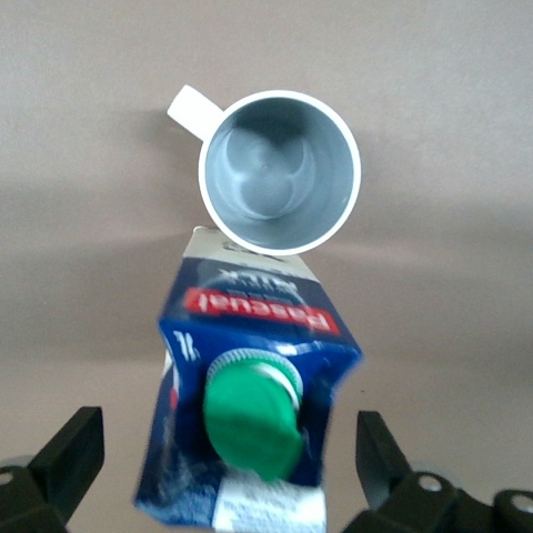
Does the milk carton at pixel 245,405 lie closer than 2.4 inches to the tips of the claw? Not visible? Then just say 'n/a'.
Yes
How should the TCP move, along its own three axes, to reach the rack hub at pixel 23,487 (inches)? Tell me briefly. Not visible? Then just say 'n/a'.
n/a
